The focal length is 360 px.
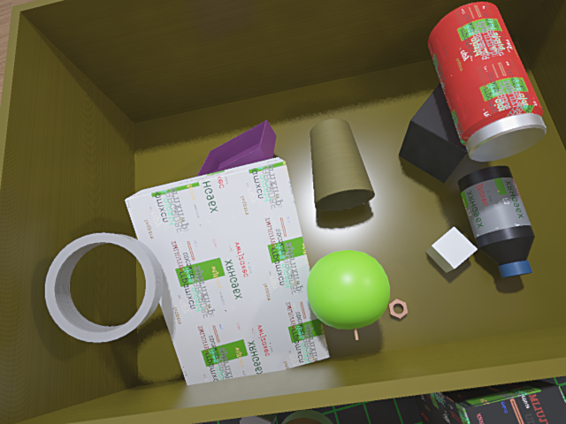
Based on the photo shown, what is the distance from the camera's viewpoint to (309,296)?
1.103 ft

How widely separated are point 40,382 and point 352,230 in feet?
1.183

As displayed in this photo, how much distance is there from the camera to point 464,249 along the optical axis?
0.413m

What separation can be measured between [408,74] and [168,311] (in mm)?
451

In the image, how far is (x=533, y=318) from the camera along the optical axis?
413 mm

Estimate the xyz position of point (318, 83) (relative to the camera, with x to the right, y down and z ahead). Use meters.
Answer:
(0.054, -0.193, 0.546)

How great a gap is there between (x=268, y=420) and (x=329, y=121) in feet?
1.150

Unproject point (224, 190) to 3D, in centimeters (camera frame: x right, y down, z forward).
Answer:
(-5.5, -2.0, 33.8)

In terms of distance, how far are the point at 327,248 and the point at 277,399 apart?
0.851 ft

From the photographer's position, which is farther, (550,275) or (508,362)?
(550,275)

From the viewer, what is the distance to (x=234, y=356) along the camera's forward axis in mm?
375

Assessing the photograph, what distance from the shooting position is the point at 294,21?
1.414 feet

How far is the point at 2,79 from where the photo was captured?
1565 mm

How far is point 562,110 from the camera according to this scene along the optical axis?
457 millimetres

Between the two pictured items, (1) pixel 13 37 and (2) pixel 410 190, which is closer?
(1) pixel 13 37

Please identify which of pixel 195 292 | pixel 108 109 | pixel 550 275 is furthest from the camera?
pixel 108 109

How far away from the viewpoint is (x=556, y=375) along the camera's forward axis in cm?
21.1
